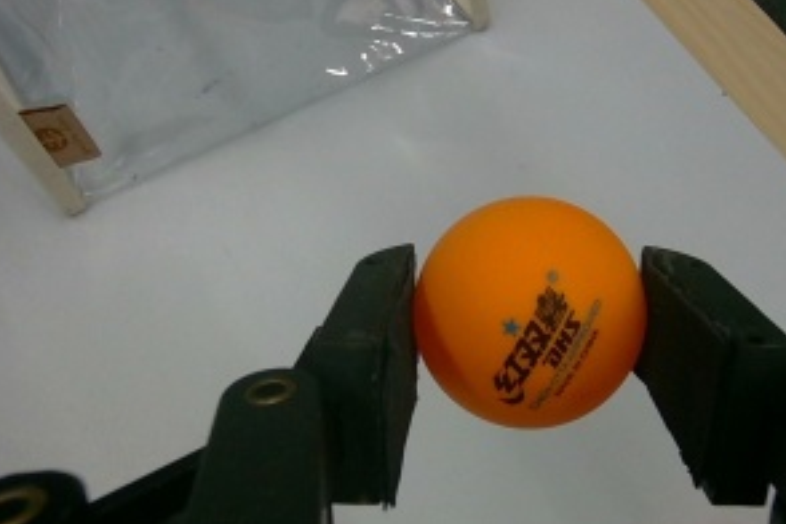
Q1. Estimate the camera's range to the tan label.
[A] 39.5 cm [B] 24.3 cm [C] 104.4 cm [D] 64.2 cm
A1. B

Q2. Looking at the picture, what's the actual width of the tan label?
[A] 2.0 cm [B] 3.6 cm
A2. A

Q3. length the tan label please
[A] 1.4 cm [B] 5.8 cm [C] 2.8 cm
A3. C

